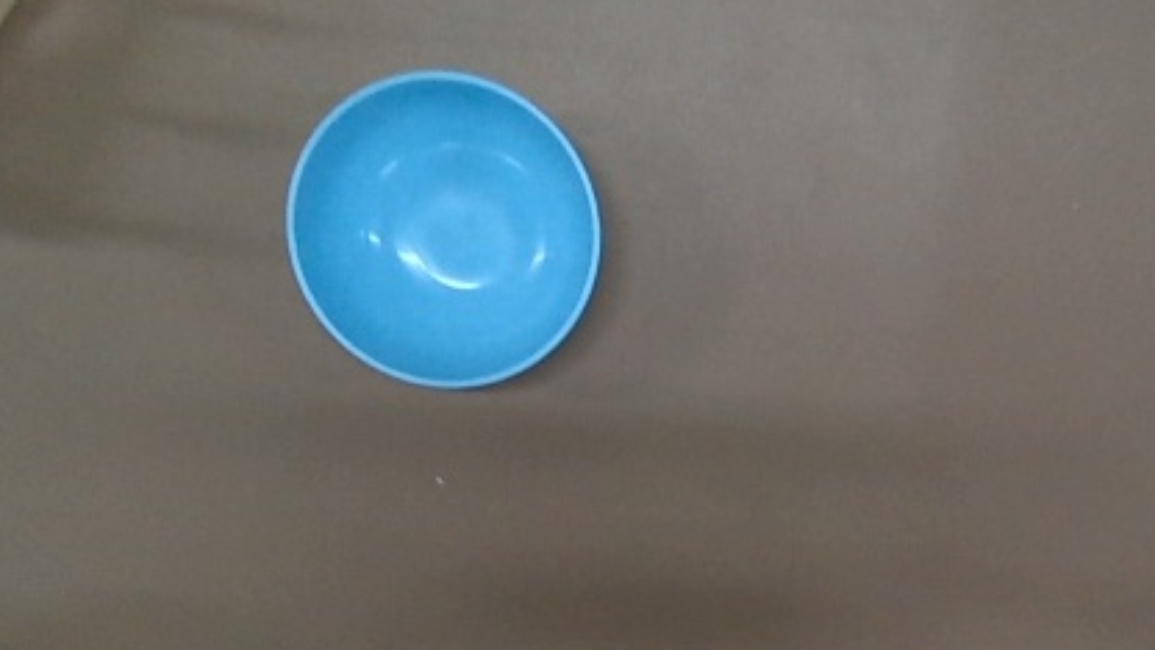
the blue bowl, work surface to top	45 millimeters.
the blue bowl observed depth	500 millimeters.
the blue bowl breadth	133 millimeters.
